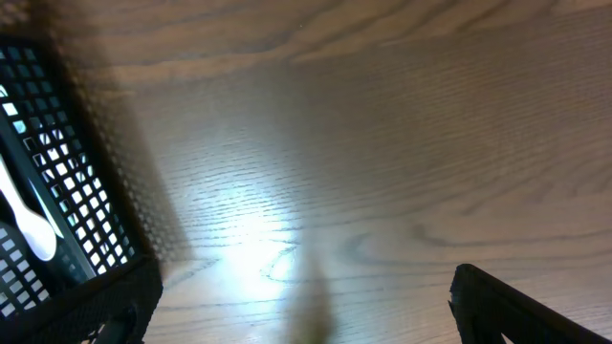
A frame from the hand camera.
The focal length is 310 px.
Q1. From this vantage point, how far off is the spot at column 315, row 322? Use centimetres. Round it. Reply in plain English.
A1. In camera coordinates, the spot at column 315, row 322 has a depth of 36 cm.

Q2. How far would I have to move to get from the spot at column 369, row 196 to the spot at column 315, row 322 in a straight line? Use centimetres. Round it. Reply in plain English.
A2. Going straight from the spot at column 369, row 196 to the spot at column 315, row 322 covers 17 cm.

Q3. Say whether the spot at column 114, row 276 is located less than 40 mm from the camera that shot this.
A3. nope

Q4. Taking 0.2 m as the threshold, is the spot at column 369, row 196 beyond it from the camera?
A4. yep

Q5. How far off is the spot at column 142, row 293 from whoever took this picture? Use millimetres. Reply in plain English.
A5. The depth of the spot at column 142, row 293 is 88 mm.

